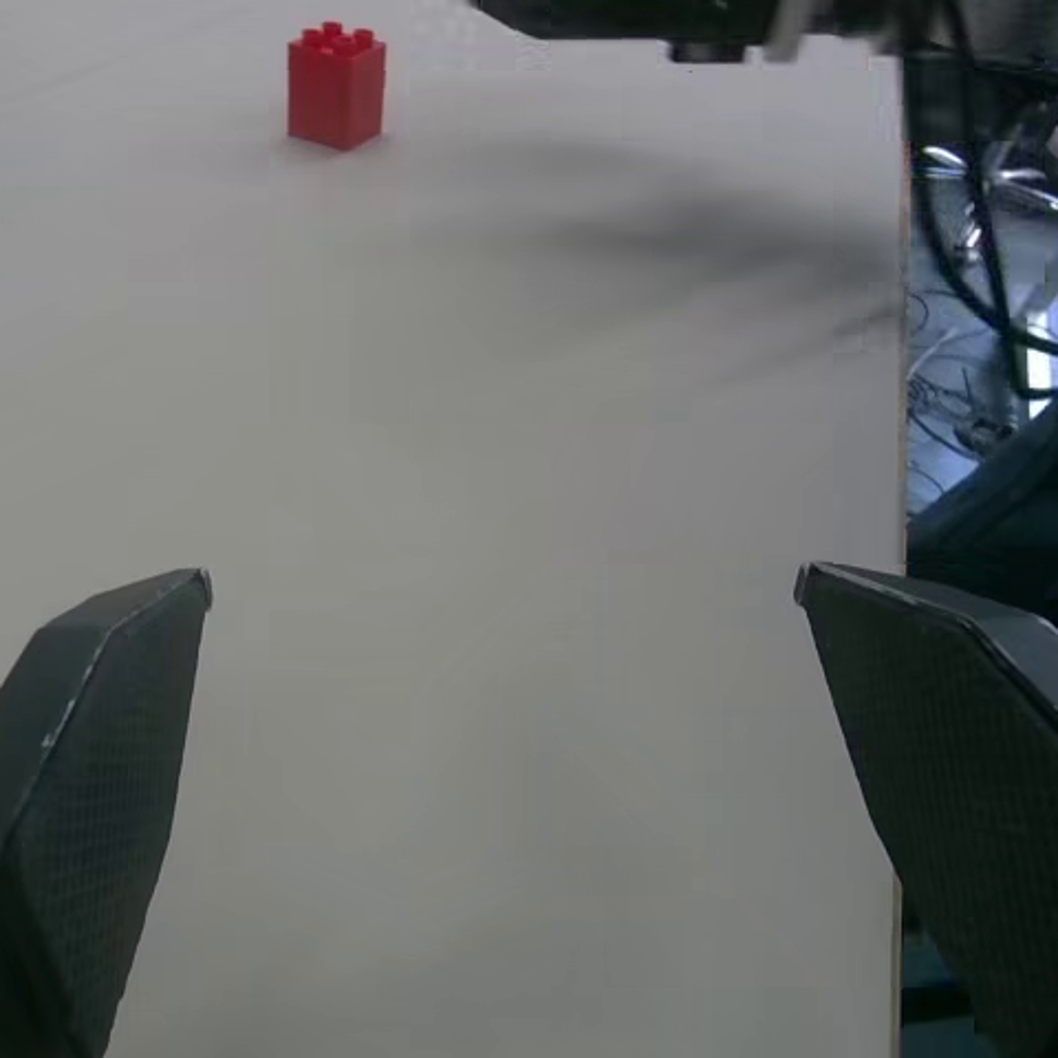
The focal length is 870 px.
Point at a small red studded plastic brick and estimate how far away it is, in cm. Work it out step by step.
Location: (333, 65)
Endpoints: (289, 85), (384, 85)
Size in the image = 384 - 289 = 95 px
Real size ≈ 3.7 cm
Depth = focal length * real size / size in the image = 870 * 3.7 / 95 = 33.9 cm
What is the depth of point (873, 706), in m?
0.09
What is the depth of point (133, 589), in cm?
8.9
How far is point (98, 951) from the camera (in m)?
0.07
